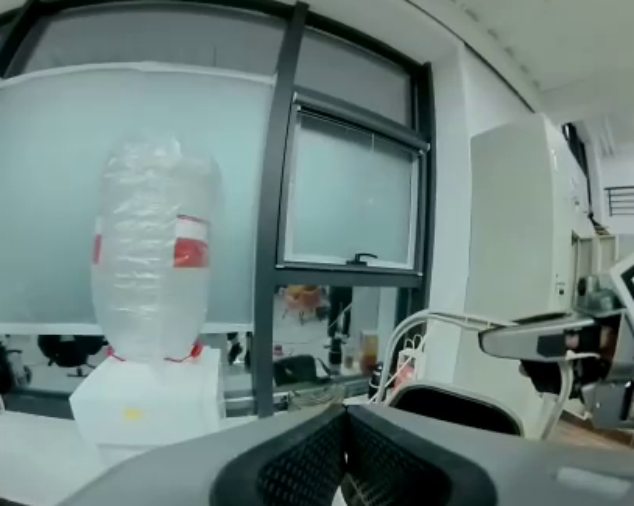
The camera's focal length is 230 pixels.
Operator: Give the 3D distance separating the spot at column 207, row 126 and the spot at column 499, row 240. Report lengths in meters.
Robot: About 1.425 meters.
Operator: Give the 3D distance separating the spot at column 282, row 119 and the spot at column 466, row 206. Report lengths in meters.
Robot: About 1.009 meters.
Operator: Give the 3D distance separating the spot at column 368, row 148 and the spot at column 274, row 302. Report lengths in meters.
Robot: About 0.994 meters.
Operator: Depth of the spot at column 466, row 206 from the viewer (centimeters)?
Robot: 110.5 centimeters or so.
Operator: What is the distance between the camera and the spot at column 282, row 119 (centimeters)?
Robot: Roughly 103.3 centimeters.
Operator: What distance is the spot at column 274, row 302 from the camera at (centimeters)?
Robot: Maybe 118.2 centimeters.
